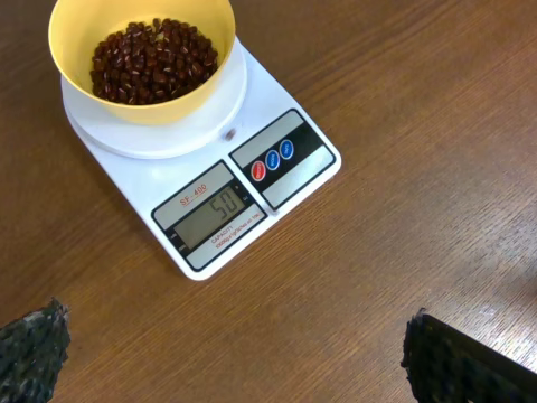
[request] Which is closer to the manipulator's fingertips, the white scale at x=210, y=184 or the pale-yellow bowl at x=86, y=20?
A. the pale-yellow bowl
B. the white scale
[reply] B.
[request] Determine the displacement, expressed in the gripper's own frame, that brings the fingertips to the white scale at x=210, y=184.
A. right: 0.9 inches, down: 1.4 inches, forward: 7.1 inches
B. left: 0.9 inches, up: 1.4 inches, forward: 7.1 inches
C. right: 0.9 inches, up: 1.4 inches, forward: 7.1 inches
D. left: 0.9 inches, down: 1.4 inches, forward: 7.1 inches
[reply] D.
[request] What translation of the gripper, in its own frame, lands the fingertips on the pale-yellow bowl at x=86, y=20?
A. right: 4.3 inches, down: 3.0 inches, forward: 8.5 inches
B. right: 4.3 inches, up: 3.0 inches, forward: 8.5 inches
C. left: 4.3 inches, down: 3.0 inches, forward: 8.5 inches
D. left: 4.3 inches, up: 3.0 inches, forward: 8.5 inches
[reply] D.
